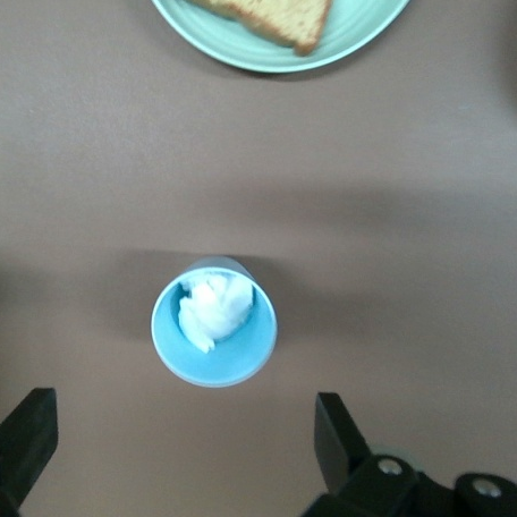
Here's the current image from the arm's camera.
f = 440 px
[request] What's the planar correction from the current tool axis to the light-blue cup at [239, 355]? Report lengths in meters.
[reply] 0.027 right / 0.021 down
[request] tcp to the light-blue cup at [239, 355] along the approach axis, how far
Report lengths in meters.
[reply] 0.132
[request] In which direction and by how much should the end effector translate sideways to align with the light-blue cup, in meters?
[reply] 0.027 right
